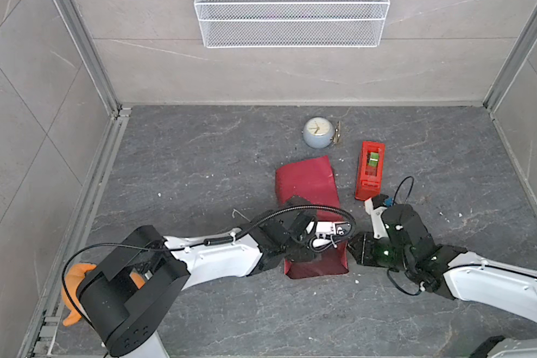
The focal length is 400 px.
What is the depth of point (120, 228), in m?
0.971
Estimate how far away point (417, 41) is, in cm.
108.6
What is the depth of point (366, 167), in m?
1.007
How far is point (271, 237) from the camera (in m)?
0.693
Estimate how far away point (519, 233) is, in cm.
95.9
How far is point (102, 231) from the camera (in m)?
0.971
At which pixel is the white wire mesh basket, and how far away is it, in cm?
(224, 17), 95.2 cm
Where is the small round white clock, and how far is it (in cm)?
(318, 132), 110.8 cm
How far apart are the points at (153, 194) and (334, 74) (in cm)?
61.3
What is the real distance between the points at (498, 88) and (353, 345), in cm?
85.8
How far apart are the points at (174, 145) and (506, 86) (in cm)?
99.7
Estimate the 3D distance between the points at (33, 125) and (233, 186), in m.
0.481
